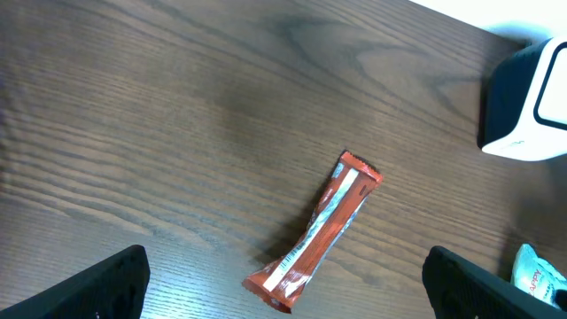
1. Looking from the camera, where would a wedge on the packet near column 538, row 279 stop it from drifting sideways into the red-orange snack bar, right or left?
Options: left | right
left
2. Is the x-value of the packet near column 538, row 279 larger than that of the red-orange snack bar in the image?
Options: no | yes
yes
